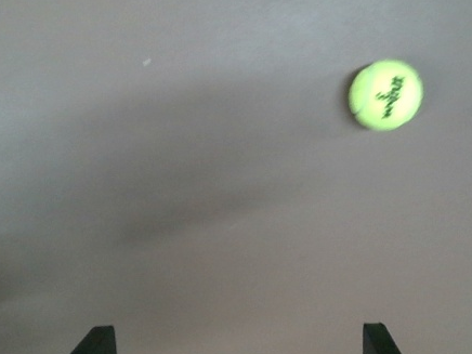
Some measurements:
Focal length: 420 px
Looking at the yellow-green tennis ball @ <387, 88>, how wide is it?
2.8 inches
